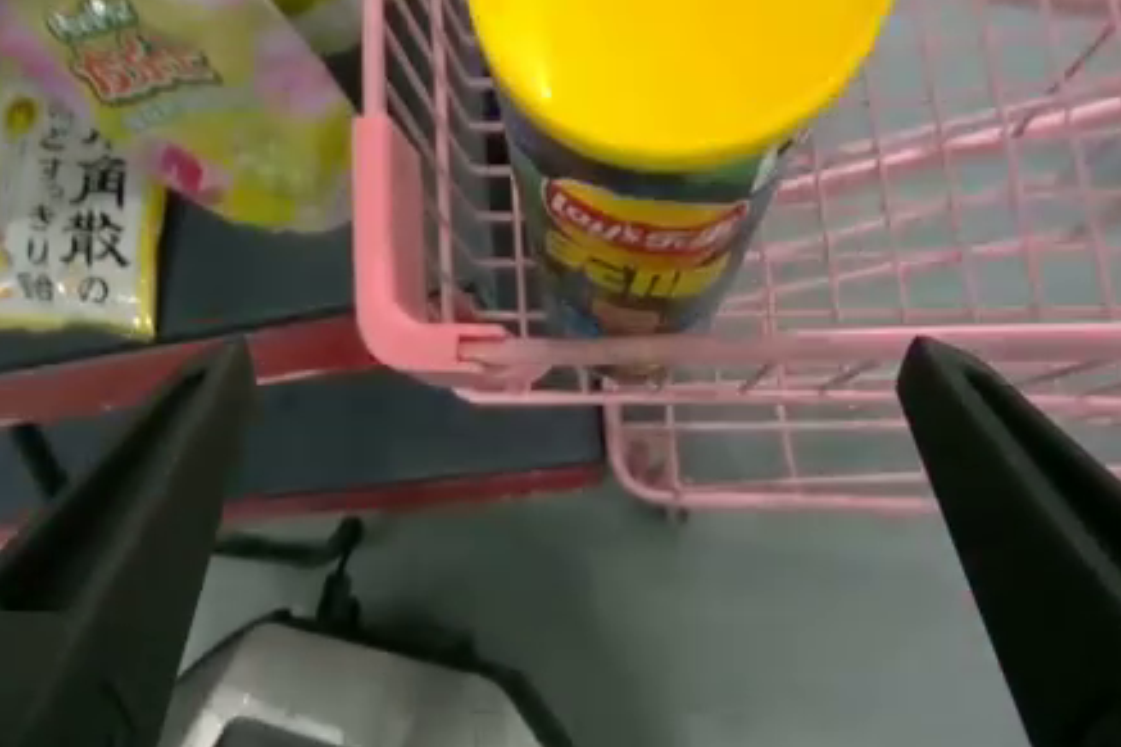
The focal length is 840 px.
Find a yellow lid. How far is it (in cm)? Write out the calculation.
Position in the image: (673, 39)
Edges: (486, 52), (868, 52)
Size in pixels = 868 − 486 = 382 px
Actual size ≈ 5.9 cm
Depth = focal length × actual size ÷ size in pixels = 840 × 5.9 ÷ 382 = 13.0 cm
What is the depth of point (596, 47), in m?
0.130
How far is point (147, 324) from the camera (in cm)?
50.8
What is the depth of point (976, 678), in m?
0.861
